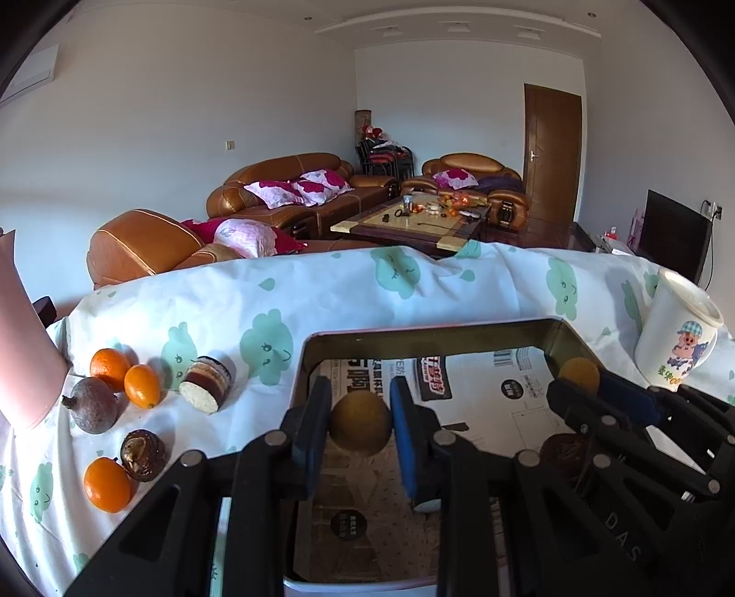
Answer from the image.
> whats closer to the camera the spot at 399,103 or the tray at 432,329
the tray at 432,329
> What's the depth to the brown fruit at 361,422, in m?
0.099 m
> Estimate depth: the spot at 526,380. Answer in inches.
7.5 in
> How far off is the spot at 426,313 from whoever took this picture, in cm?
21.6 cm
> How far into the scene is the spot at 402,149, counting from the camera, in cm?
362.7 cm
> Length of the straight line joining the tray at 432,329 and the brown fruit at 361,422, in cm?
10.6 cm
